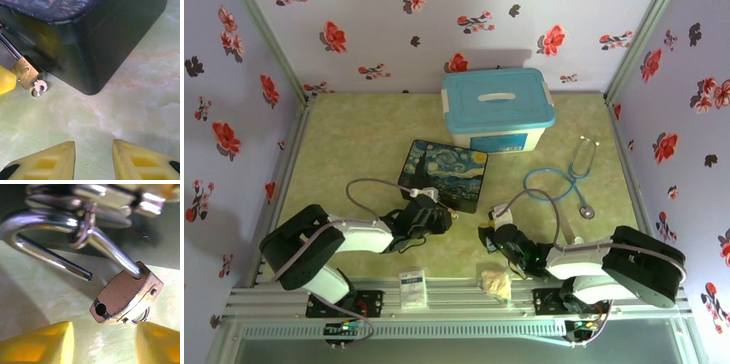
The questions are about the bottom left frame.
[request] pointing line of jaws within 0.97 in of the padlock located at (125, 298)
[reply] Yes
